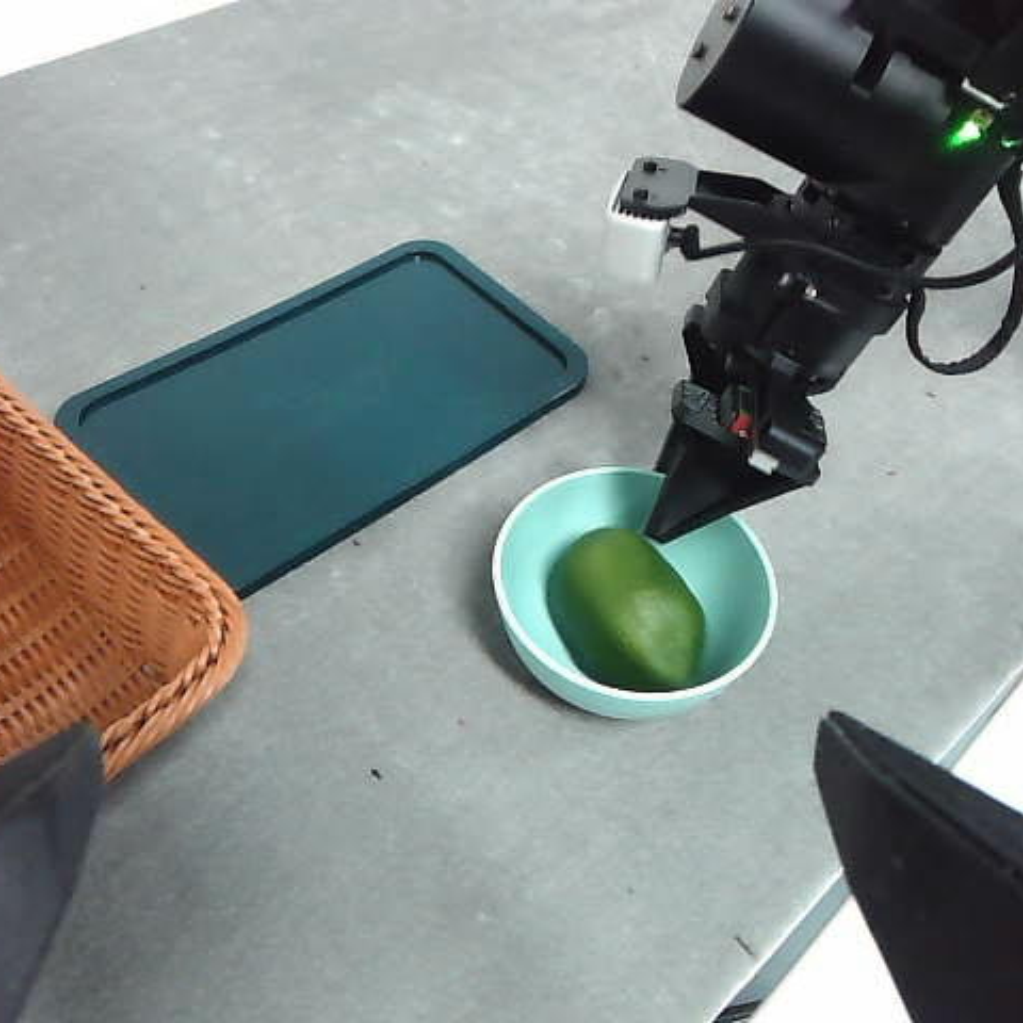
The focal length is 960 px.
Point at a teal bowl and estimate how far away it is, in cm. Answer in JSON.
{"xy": [514, 587], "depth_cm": 43.4}
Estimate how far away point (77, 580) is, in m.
0.437
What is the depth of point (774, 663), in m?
0.449
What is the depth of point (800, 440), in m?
0.393
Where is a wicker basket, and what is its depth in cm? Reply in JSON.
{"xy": [22, 640], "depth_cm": 42.7}
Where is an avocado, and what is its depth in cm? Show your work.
Position in the image: (629, 610)
Endpoints: (618, 528), (646, 688)
Span in pixels = sqrt((646 - 618)^2 + (688 - 528)^2) = 162 px
Physical span: about 7.5 cm
Depth = focal length * physical span / span in pixels = 960 * 7.5 / 162 = 44.4 cm
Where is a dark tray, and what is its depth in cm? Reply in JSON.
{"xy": [318, 403], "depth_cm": 53.0}
